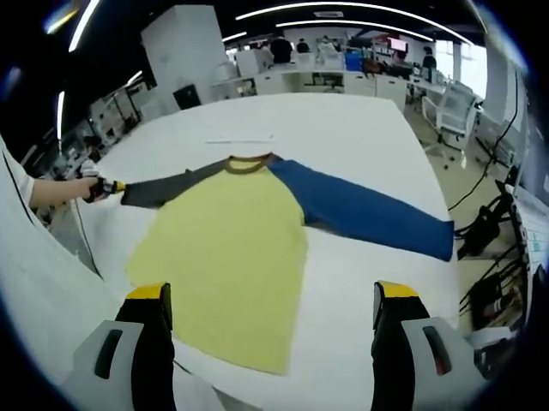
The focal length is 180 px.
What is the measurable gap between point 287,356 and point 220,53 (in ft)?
12.602

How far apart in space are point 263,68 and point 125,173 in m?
2.434

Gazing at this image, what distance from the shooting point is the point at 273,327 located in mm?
200

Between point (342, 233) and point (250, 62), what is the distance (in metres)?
2.580

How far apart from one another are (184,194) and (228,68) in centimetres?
255.4

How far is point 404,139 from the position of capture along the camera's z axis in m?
0.437

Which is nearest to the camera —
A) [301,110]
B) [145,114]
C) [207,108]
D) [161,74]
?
[301,110]

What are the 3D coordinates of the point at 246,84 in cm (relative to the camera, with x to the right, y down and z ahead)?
(-42.4, -203.9, 253.4)

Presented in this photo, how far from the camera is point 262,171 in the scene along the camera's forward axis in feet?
1.376

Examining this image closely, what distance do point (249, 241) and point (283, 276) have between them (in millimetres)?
88

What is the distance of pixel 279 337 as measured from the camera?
189 mm

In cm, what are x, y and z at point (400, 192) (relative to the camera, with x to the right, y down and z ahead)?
(26.5, -2.8, 30.8)

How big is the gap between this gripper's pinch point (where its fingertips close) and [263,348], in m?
0.141

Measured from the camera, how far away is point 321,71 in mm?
1721

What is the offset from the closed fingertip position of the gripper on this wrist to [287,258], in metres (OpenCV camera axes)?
(0.013, 0.024, 0.140)

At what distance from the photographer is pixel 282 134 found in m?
0.547

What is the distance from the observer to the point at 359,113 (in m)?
0.595

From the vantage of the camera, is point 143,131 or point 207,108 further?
point 143,131

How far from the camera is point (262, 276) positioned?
0.253 metres

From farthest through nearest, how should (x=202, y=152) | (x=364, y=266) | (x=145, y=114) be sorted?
(x=145, y=114) > (x=202, y=152) > (x=364, y=266)

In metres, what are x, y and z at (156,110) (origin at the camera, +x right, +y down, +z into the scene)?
(-1.566, -1.305, 1.850)

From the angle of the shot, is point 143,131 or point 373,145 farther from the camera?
point 143,131

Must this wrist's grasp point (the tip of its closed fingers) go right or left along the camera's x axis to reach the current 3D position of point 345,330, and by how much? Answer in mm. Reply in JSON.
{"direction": "right", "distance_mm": 82}

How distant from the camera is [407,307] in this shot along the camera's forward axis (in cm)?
6.2

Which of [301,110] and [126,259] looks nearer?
[126,259]

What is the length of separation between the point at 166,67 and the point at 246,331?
3.680 meters

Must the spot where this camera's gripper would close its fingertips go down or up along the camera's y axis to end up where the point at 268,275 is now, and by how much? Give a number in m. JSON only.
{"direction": "down", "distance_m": 0.047}
